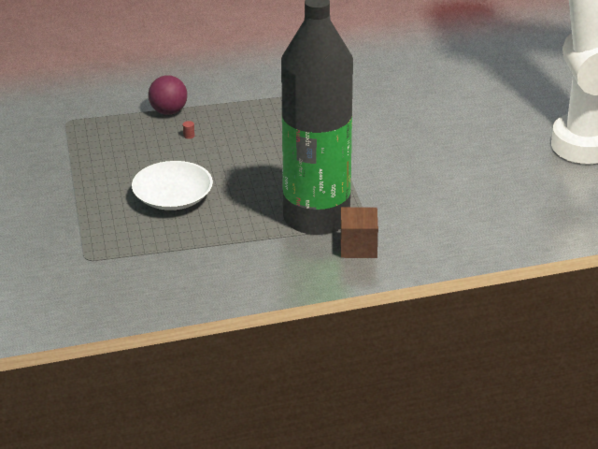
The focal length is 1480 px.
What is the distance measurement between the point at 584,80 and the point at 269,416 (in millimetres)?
660

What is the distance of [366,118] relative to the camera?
214.0 cm

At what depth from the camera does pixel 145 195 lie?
1.969 m

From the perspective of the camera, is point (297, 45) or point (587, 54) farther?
point (587, 54)

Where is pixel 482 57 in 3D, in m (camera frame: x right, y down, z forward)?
(0.282, -0.256, 2.281)

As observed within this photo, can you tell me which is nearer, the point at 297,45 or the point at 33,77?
the point at 297,45

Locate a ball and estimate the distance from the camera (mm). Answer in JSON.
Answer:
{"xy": [167, 94], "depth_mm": 2110}

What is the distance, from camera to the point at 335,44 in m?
1.777

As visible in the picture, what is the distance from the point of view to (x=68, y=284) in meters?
1.831

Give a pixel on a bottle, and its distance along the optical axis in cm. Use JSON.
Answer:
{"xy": [316, 123], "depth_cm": 181.2}

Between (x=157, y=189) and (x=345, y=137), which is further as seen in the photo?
(x=157, y=189)

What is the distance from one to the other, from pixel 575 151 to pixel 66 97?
74.3cm

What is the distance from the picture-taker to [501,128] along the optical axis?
211.6 centimetres

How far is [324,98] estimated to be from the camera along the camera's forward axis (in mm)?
1791

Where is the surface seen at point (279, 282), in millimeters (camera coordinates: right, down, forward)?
(-24, 72, 1832)

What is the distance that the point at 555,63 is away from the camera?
2.266 metres

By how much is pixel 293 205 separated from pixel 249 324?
0.361 meters

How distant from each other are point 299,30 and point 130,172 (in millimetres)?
374

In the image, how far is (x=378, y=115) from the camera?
2.146 meters
